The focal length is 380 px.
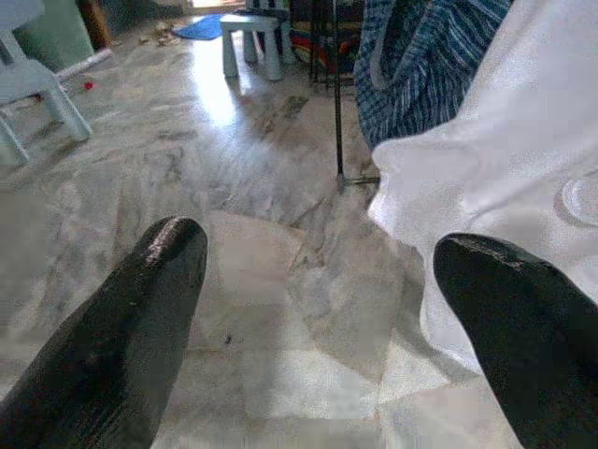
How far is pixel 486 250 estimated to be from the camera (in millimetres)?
85

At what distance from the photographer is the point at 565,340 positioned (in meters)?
0.062

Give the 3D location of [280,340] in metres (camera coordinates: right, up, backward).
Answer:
(-0.055, -0.263, -0.865)

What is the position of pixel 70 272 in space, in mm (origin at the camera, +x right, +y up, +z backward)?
(-620, -129, -1002)

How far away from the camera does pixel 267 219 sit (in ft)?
3.751

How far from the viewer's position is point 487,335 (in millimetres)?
82

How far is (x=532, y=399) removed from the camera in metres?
0.069

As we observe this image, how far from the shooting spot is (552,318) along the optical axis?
2.53 inches

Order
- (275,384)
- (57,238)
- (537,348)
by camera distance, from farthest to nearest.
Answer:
(57,238)
(275,384)
(537,348)

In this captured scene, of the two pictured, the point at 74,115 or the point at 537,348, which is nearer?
the point at 537,348

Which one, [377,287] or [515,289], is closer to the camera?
[515,289]

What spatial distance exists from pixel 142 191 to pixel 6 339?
1.819 feet

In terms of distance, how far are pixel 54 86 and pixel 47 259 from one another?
28.38 inches

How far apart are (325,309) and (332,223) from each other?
294 millimetres

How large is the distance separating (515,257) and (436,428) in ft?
2.581

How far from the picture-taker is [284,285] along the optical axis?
967 mm

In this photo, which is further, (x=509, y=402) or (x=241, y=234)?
(x=241, y=234)

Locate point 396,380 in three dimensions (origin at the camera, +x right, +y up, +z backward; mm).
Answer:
(192, -327, -798)

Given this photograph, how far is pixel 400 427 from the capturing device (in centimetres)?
73.3

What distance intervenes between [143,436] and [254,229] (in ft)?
3.445

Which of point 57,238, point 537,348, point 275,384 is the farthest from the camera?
point 57,238

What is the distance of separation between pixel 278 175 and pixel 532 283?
1.245 m

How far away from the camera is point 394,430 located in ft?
2.398
